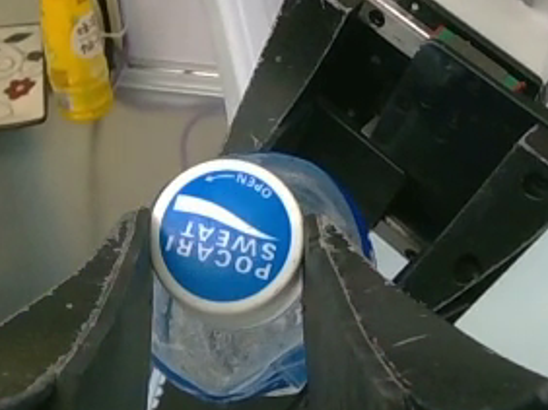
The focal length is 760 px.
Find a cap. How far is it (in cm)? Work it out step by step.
Pixel: (226, 220)
Endpoints: (227, 160), (227, 327)
Span in pixels = 327 - 160 = 167 px
Physical span: about 3.1 cm
Distance = focal length * physical span / span in pixels = 760 * 3.1 / 167 = 14.1 cm
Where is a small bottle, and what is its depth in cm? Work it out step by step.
Pixel: (80, 78)
Endpoints: (43, 31), (100, 21)
Span in pixels = sqrt((100 - 43)^2 + (31 - 21)^2) = 58 px
Physical span: about 6.2 cm
Distance = focal length * physical span / span in pixels = 760 * 6.2 / 58 = 81.2 cm
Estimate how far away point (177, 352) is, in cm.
16.7
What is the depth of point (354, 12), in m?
0.227
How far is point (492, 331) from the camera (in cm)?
66.8
